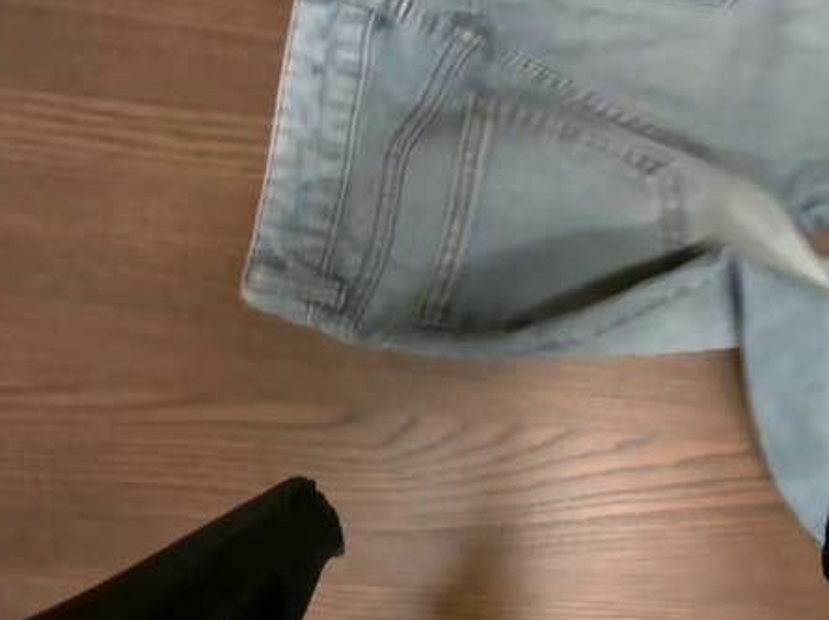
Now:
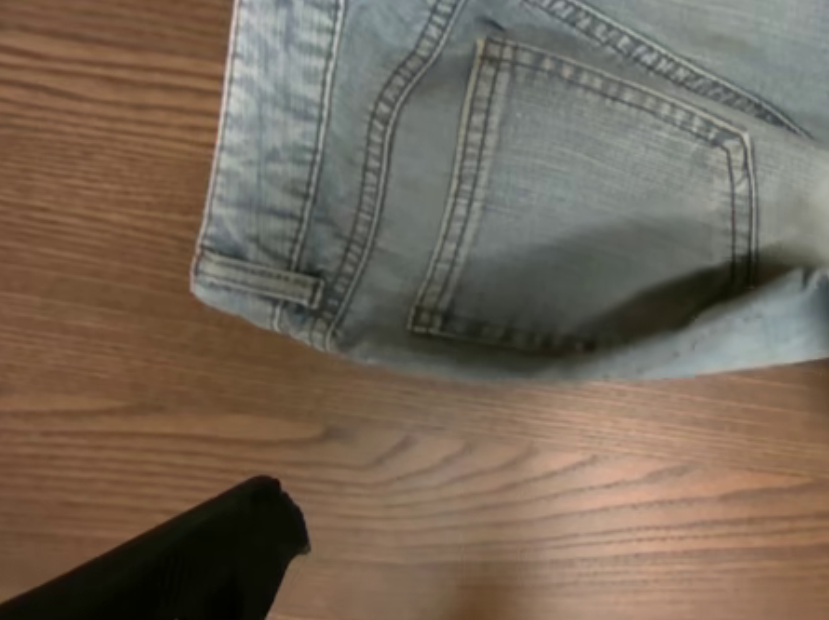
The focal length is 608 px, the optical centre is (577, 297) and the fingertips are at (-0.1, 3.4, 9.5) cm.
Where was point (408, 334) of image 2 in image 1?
[414, 326]
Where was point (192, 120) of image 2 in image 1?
[241, 162]
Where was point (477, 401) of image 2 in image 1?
[472, 384]
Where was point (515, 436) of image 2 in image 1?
[504, 414]
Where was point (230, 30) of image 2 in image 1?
[277, 93]
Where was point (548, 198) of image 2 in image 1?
[523, 215]
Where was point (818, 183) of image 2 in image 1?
[731, 199]
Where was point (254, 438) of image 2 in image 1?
[286, 422]
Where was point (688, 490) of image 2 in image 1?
[649, 458]
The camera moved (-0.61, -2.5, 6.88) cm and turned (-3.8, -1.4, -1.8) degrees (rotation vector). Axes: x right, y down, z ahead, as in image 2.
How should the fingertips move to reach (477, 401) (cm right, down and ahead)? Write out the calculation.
In image 1: (472, 384)
Lens distortion: small
With the camera's turn undone = (472, 384) rotated by (3.8, 1.4, 1.8) degrees = (486, 340)
Parallax in y = 340 - 401 = -61 px
Pixels from centre = 340 - 297 = 43 px
Depth = (focal length * move down - pixels from centre * move ahead) / parallax = (608 * (-2.5) - 43 * 6.88) / (-61) = (-1520 - 295.84) / (-61) = -1815.84 / (-61) = 29.8 cm
Right of the camera = (x - centre x) * depth / focal length = (477 - 577) * 29.8 / 608 = -4.9 cm
Down from the camera = (y - centre y) * depth / focal length = (401 - 297) * 29.8 / 608 = 5.1 cm
Offset = (right, down, depth) - fingertips = (-4.9, 5.1, 29.8) - (-0.1, 3.4, 9.5) = (-4.8, 1.7, 20.3) cm
If I closed now, would that point be between the fingertips? no
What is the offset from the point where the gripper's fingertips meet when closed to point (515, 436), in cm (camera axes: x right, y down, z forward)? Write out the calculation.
In image 1: (504, 414)
Lens distortion: small
With the camera's turn undone = (504, 414) rotated by (3.8, 1.4, 1.8) degrees = (517, 370)
Parallax in y = 370 - 436 = -66 px
Pixels from centre = 370 - 297 = 73 px
Depth = (focal length * move down - pixels from centre * move ahead) / parallax = (608 * (-2.5) - 73 * 6.88) / (-66) = (-1520 - 502.24) / (-66) = -2022.24 / (-66) = 30.6 cm
Right of the camera = (x - centre x) * depth / focal length = (515 - 577) * 30.6 / 608 = -3.1 cm
Down from the camera = (y - centre y) * depth / focal length = (436 - 297) * 30.6 / 608 = 7.0 cm
Offset = (right, down, depth) - fingertips = (-3.1, 7.0, 30.6) - (-0.1, 3.4, 9.5) = (-3.0, 3.6, 21.1) cm
If I closed now, would that point be between the fingertips? no
